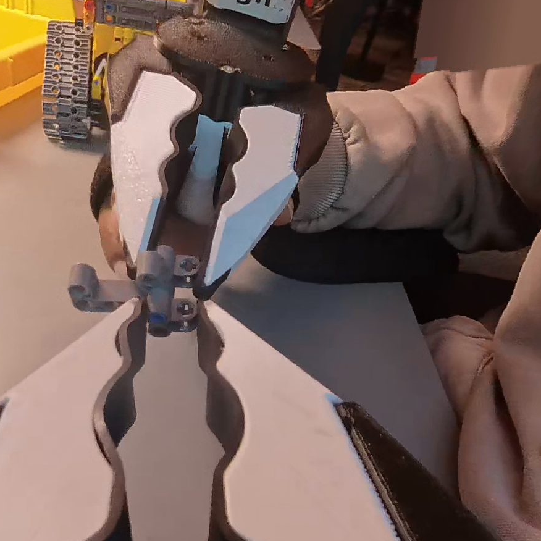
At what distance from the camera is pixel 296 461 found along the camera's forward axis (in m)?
0.081

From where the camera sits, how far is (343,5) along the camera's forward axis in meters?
1.307

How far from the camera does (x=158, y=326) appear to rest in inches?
5.58

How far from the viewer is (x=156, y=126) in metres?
0.187

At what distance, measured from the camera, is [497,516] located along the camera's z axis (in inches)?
8.64

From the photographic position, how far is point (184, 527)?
18.9 centimetres

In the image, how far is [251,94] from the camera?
9.13 inches

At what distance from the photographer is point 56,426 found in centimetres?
8.1
